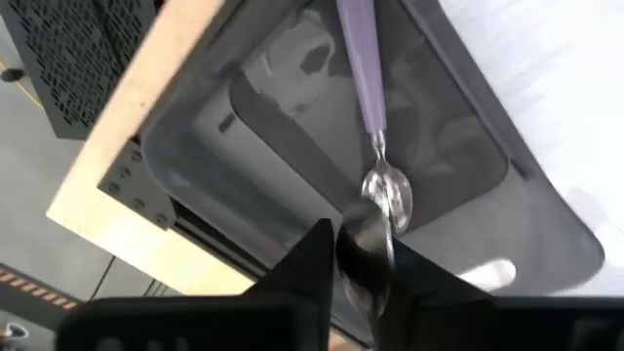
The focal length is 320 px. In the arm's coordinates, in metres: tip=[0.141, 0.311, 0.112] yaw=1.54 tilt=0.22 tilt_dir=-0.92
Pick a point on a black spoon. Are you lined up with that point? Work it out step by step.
Black spoon: at (366, 249)
Going straight down, the gripper lands at: (360, 122)
Offset right in the picture ≈ 0.007 m
Offset up in the picture ≈ 0.011 m (measured in the arm's xy plane; from this camera angle, the point appears below the landing spot)
Picture right, in the arm's axes = (cos(yaw), sin(yaw)) = (cos(1.54), sin(1.54)) = (0.031, 1.000)
Picture up, in the arm's axes = (-sin(yaw), cos(yaw)) = (-1.000, 0.031)
Move = offset right × picture right + offset up × picture up = 0.007 × (0.031, 1.000) + 0.011 × (-1.000, 0.031) = (-0.011, 0.007) m
Target = tip + move = (0.141, 0.311) + (-0.011, 0.007) = (0.130, 0.318) m
Distance to move = √((-0.011)² + 0.007²) = 0.013 m
Lined up (within 0.02 m)? 0.013 < 0.02, so yes
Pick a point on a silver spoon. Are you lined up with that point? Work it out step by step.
Silver spoon: at (388, 189)
Going straight down, the gripper lands at: (360, 122)
Offset right in the picture ≈ 0.024 m
Offset up in the picture ≈ -0.049 m
Picture right, in the arm's axes = (cos(yaw), sin(yaw)) = (cos(1.54), sin(1.54)) = (0.031, 1.000)
Picture up, in the arm's axes = (-sin(yaw), cos(yaw)) = (-1.000, 0.031)
Move = offset right × picture right + offset up × picture up = 0.024 × (0.031, 1.000) + (-0.049) × (-1.000, 0.031) = (0.050, 0.022) m
Target = tip + move = (0.141, 0.311) + (0.050, 0.022) = (0.191, 0.333) m
Distance to move = √(0.050² + 0.022²) = 0.055 m
Lined up (within 0.02 m)? 0.055 ≥ 0.02, so no
